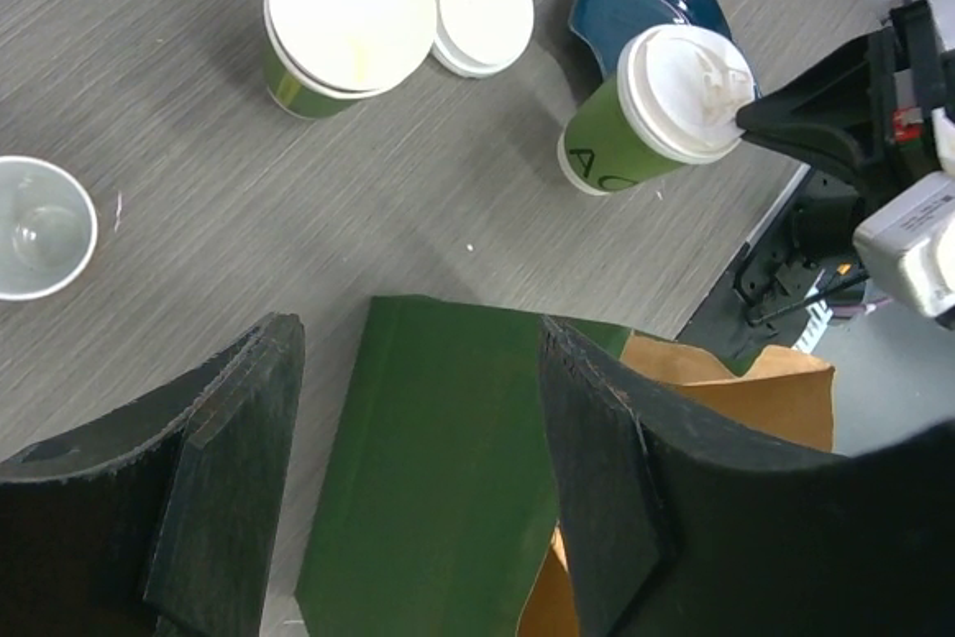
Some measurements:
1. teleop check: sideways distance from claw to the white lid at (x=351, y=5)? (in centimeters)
left by 3.6 cm
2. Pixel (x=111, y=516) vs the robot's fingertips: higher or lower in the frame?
lower
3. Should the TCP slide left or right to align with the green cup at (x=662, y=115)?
right
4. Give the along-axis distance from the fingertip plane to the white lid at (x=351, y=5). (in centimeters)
22.6 cm
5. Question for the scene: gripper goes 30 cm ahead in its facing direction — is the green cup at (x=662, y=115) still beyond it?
no
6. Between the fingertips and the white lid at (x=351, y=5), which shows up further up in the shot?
the white lid at (x=351, y=5)
